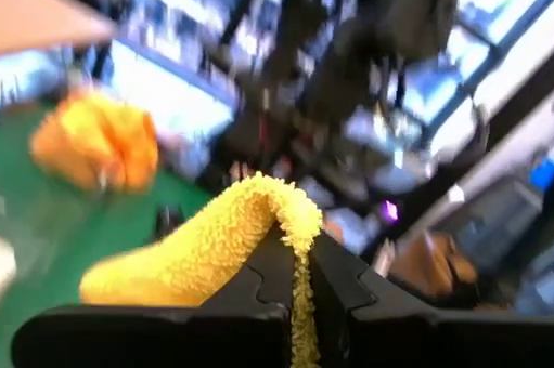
What would you say the width of the orange towel seen at x=93, y=145 is? Reply in plain English.
Answer: The width across the orange towel seen at x=93, y=145 works out to 182 mm.
Depth to the orange towel seen at x=93, y=145, please. Reply in plain English.
Answer: The camera's distance to the orange towel seen at x=93, y=145 comes out to 478 mm.
